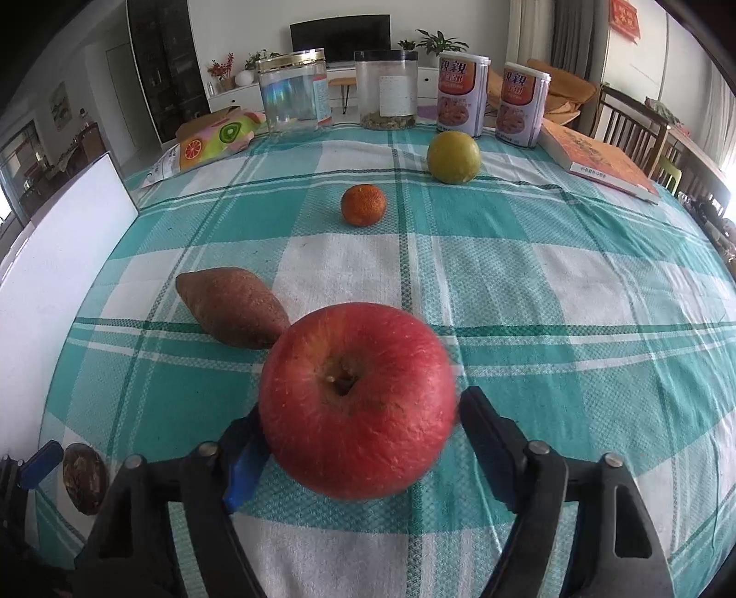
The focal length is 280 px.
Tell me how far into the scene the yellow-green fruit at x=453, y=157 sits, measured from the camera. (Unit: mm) approx. 203 millimetres
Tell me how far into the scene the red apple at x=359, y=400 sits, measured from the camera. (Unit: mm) approx. 70 millimetres
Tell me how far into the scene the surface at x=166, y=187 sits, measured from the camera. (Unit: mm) approx. 281 millimetres
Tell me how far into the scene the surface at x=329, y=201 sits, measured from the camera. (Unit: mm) approx. 215 millimetres
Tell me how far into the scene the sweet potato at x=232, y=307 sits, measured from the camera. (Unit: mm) approx. 120 millimetres
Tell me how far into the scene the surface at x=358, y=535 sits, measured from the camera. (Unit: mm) approx. 90 millimetres
